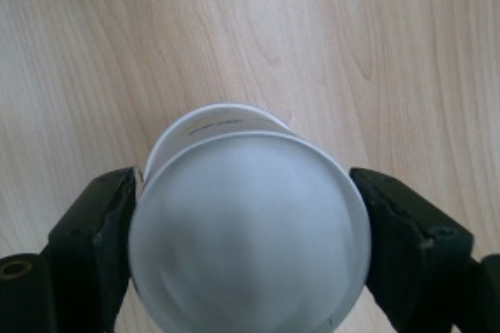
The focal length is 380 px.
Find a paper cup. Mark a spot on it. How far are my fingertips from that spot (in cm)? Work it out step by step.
Where the fingertips would meet: pixel (240, 203), depth: about 11.2 cm
Paper cup: pixel (250, 226), depth: about 8.2 cm
Forward = object depth - fingertip depth = 8.2 - 11.2 = -3.0 cm
Right of the fingertips: about 0.0 cm
Down from the fingertips: about 0.3 cm
Straight-line distance = sqrt(forward^2 + right^2 + down^2) = sqrt((-3.0)^2 + 0.0^2 + 0.3^2) = 3.0 cm
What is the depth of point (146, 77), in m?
0.26
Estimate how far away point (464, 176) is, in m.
0.27
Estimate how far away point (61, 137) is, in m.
0.27
